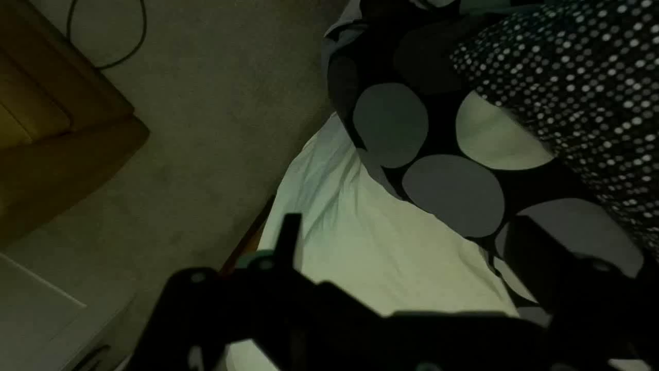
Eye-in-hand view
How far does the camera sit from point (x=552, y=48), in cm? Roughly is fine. 26 centimeters
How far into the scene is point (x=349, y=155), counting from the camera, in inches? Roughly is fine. 22 inches
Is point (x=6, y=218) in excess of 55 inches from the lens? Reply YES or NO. NO
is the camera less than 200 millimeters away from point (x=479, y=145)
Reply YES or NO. NO
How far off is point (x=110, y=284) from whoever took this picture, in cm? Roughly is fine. 159 centimeters
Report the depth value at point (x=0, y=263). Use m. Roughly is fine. 1.33 meters
